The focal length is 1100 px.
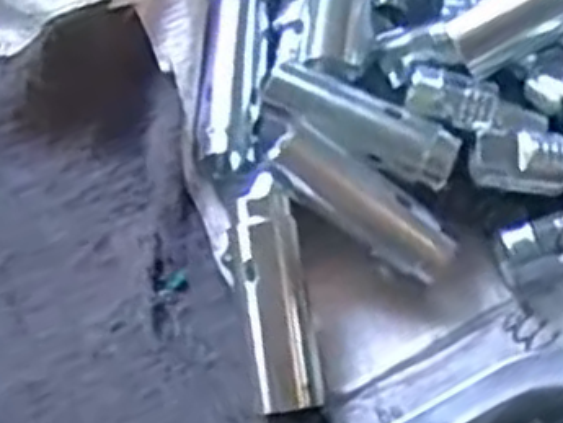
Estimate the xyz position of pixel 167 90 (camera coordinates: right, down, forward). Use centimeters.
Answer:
(-4.2, -4.5, 40.9)

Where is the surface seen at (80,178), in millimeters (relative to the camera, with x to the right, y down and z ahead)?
(-74, -12, 412)

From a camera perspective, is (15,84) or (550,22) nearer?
(550,22)

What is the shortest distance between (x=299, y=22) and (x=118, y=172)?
8.9 centimetres

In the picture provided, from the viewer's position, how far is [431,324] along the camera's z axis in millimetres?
375

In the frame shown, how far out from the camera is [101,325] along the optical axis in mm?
384

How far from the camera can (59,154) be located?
41.5 cm

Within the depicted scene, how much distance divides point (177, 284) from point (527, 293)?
0.122 m

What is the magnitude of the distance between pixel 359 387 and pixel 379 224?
5.4cm

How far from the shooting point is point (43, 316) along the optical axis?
0.387 metres

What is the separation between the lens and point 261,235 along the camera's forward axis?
36.1 cm

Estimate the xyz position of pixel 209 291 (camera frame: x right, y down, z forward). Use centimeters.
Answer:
(-2.5, 2.8, 38.7)

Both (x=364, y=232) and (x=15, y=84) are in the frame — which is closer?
(x=364, y=232)

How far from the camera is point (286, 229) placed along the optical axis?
0.360 meters

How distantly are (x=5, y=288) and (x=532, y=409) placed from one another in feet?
0.611

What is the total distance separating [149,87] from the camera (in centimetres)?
41.1

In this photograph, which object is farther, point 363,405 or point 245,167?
point 245,167

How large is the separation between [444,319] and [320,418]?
0.054m

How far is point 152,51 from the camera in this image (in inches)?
16.18

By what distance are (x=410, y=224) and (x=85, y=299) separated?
11.6 centimetres

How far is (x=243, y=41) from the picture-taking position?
413 mm
